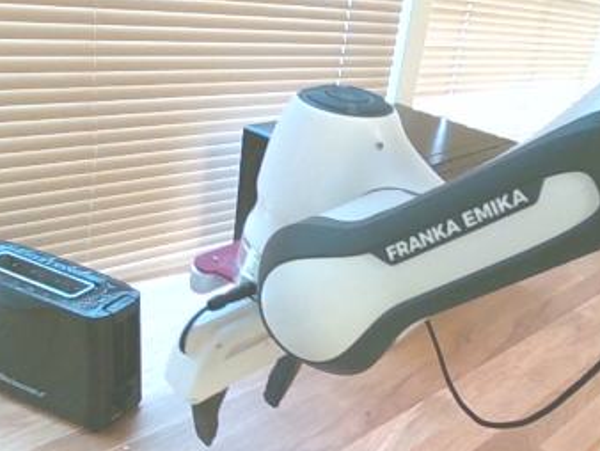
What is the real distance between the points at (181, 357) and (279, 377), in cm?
16.9
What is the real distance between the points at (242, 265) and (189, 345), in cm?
7.4
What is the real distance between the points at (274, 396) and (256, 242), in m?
0.229
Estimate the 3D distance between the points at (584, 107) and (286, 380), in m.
0.435
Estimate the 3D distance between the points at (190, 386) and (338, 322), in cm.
19.3
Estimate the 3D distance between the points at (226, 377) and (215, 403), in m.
0.045
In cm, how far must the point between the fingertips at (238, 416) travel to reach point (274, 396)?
4.1
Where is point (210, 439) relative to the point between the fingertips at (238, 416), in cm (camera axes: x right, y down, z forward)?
-1.9, 1.2, -4.4
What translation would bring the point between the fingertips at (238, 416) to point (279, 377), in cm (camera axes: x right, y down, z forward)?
3.9, -3.7, 0.7
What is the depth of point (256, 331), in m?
0.574
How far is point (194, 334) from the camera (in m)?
0.529
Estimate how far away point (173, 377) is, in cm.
55.3
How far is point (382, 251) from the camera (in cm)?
38.4
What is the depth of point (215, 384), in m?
0.571
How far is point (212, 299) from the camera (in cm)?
52.6
